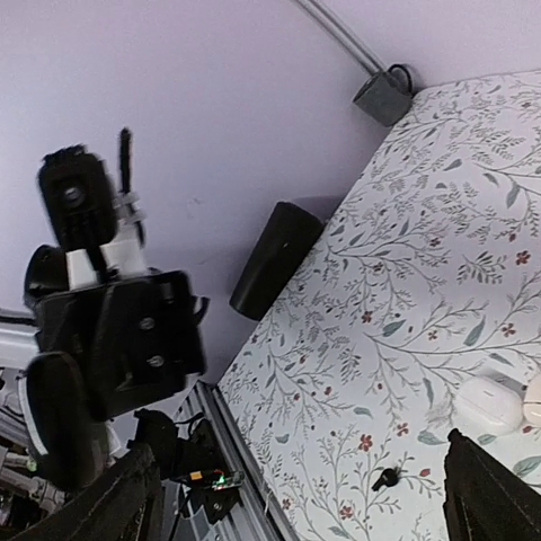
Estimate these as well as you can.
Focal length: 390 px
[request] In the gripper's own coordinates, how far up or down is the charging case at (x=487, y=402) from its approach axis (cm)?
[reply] 12.7 down
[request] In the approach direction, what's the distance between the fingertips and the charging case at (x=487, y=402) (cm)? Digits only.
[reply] 13.6
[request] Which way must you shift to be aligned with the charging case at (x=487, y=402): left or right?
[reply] right
